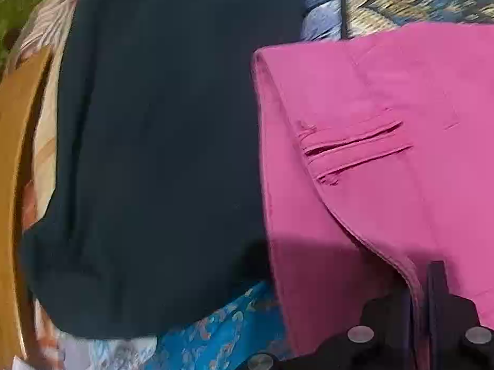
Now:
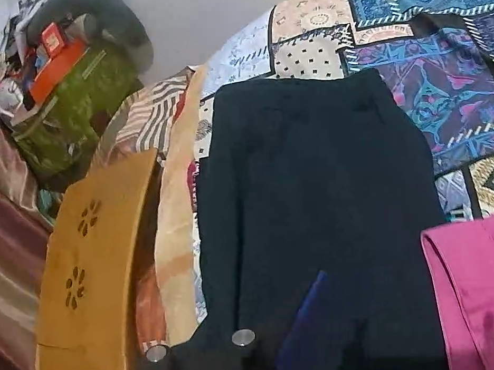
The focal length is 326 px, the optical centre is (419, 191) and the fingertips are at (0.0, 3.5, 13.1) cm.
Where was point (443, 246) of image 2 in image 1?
[278, 67]
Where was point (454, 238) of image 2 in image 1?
[296, 58]
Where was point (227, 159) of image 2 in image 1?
[88, 13]
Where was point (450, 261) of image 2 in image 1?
[286, 86]
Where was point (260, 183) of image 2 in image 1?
[118, 34]
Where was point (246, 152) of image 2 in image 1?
[108, 2]
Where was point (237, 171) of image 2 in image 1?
[95, 24]
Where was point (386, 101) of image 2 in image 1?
out of view
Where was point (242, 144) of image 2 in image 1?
out of view
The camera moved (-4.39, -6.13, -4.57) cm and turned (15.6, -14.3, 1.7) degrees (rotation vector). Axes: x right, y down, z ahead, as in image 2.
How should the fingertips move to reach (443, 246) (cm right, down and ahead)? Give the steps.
Match in image 1: (278, 67)
Lens distortion: too large to triangulate
Depth by eye ≈ 21.6 cm
Right of the camera = (x - centre x) * depth / focal length = (443 - 419) * 21.6 / 326 = 1.6 cm
Down from the camera = (y - centre y) * depth / focal length = (246 - 191) * 21.6 / 326 = 3.6 cm
From the fingertips = (right, down, depth) - fingertips = (1.6, 3.6, 21.6) - (0.0, 3.5, 13.1) = (1.6, 0.1, 8.5) cm
Would closing now pinch that exact spot? no
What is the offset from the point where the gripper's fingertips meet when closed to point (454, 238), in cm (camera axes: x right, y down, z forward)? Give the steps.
Match in image 1: (296, 58)
Lens distortion: too large to triangulate
Depth by eye ≈ 22.1 cm
Right of the camera = (x - centre x) * depth / focal length = (454 - 419) * 22.1 / 326 = 2.4 cm
Down from the camera = (y - centre y) * depth / focal length = (238 - 191) * 22.1 / 326 = 3.2 cm
From the fingertips = (right, down, depth) - fingertips = (2.4, 3.2, 22.1) - (0.0, 3.5, 13.1) = (2.4, -0.3, 9.0) cm
Would closing now pinch that exact spot? no
